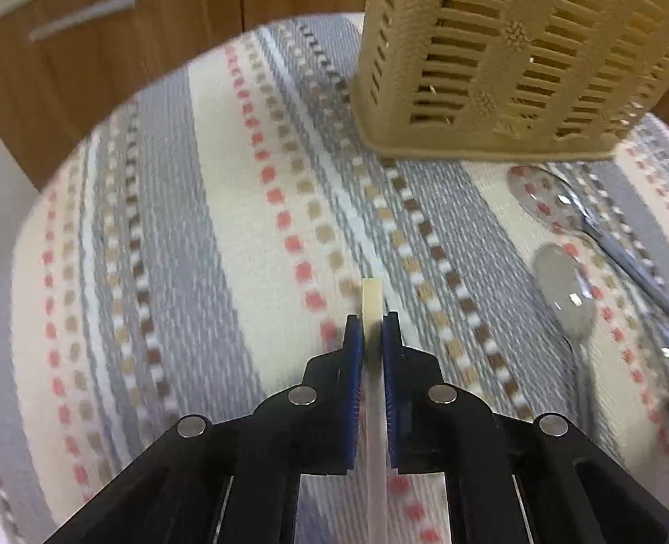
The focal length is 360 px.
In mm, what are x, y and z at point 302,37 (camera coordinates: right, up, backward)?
(-27, 163, -212)

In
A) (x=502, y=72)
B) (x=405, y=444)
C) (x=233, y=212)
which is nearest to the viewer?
(x=405, y=444)

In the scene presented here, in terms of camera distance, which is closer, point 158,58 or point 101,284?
point 101,284

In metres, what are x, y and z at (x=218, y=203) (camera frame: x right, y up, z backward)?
(-0.053, 0.030, -0.155)

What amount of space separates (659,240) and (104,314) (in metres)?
0.31

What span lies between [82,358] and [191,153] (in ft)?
0.37

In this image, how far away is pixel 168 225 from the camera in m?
0.15

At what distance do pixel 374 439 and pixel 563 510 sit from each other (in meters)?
0.08

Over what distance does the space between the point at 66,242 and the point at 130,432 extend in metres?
0.10

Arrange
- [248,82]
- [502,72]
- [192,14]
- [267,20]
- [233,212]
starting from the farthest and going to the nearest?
[267,20] > [192,14] > [248,82] > [233,212] > [502,72]

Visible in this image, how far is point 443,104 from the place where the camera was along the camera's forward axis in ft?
0.46

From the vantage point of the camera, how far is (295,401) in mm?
81

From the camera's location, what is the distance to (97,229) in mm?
147

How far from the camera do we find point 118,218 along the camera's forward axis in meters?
0.15

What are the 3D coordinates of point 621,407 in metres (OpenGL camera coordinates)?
(0.131, -0.069, -0.119)

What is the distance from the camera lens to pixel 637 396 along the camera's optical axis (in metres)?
0.12

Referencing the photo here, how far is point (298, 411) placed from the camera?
0.08 m

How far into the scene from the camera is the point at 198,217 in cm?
15.2

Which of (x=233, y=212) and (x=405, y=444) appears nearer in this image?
(x=405, y=444)

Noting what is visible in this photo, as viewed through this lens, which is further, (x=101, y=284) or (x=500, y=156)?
(x=500, y=156)

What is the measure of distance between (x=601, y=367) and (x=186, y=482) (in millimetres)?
167

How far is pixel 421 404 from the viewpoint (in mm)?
78

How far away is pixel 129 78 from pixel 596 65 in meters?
0.43
